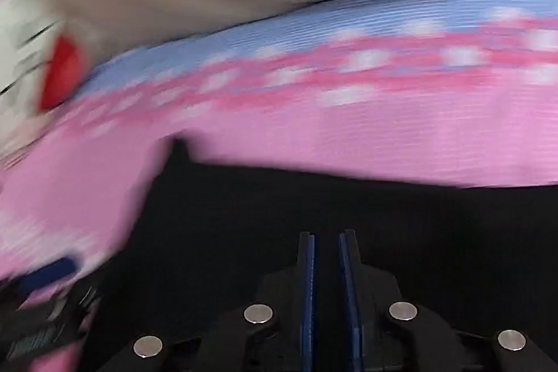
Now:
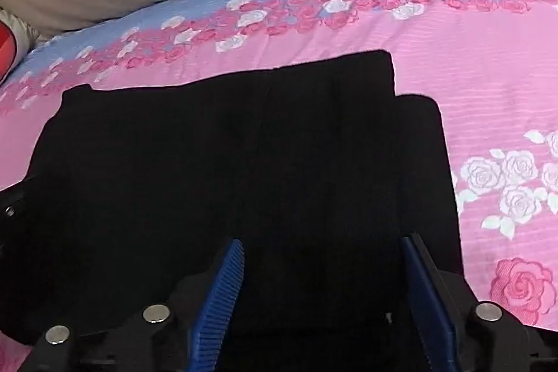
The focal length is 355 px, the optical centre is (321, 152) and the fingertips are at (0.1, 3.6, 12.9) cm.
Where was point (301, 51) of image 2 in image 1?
[432, 117]
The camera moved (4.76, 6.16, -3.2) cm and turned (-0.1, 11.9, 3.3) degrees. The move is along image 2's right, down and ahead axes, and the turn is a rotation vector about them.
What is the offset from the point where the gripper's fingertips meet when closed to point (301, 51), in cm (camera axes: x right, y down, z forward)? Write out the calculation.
Match in image 1: (432, 117)
Lens distortion: small
With the camera's turn undone = (432, 117) rotated by (0.1, -11.9, -3.3) degrees = (353, 114)
Parallax in y = 114 - 51 = 63 px
Pixels from centre = 114 - 152 = -38 px
Depth = (focal length × move down - pixels from centre × move ahead) / parallax = (355 × 6.16 - (-38) × (-3.2)) / 63 = (2186.8 - 121.6) / 63 = 2065.2 / 63 = 32.8 cm
Right of the camera ≈ -1.9 cm
Down from the camera ≈ -9.6 cm
From the fingertips = (right, down, depth) - fingertips = (-1.9, -9.6, 32.8) - (0.1, 3.6, 12.9) = (-2.0, -13.2, 19.9) cm
Would the fingertips close on that exact spot? no
